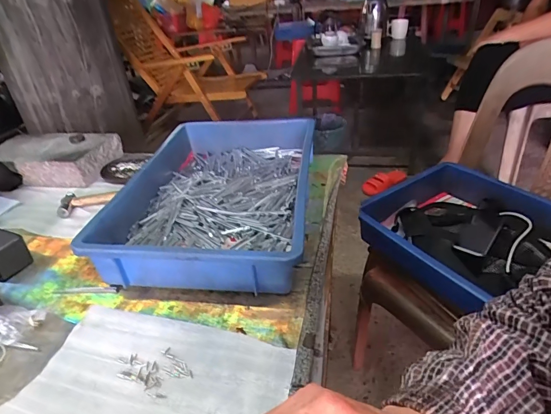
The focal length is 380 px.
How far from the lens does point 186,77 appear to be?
2087 millimetres

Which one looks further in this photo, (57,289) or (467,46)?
(467,46)

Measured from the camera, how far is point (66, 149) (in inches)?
31.66

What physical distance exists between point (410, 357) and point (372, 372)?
0.382 feet

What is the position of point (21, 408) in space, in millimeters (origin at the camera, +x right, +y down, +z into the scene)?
(-242, 192, 359)

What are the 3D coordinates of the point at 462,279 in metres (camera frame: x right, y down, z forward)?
(0.273, 0.106, 0.550)

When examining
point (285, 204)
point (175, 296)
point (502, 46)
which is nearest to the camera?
point (175, 296)

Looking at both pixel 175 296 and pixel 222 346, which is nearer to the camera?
pixel 222 346

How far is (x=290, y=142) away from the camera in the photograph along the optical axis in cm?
82.2

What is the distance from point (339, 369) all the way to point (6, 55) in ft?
5.549

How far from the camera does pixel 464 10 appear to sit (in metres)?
2.191

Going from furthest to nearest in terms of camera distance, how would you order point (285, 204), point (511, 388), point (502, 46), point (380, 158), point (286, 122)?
1. point (380, 158)
2. point (502, 46)
3. point (286, 122)
4. point (285, 204)
5. point (511, 388)

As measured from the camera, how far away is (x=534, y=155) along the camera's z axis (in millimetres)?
1886

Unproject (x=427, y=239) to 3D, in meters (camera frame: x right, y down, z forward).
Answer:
(0.262, 0.056, 0.649)

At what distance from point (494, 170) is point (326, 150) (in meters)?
0.766

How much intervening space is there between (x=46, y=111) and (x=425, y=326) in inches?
68.82

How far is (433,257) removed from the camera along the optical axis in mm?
605

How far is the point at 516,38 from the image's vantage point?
116.9cm

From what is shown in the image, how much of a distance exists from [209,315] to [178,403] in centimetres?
11.0

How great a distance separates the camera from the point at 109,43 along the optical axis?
167.1 cm

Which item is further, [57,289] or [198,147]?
[198,147]

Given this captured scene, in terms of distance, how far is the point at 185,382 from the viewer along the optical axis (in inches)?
15.38

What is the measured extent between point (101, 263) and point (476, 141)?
31.71 inches
